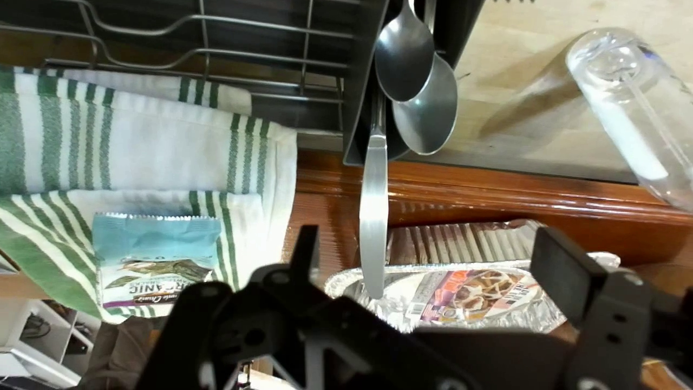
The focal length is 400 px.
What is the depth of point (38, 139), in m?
0.286
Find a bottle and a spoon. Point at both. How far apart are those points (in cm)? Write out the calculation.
Bottle: at (639, 96), depth ≈ 39.1 cm
Spoon: at (405, 46), depth ≈ 23.6 cm
Offset across the image ≈ 25.2 cm
Depth offset = 39.1 - 23.6 = 15.5 cm
Distance = sqrt(offset across the image^2 + depth offset^2) = sqrt(25.2^2 + 15.5^2) = 29.6 cm
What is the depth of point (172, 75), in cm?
33.9
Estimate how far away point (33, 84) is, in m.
0.271
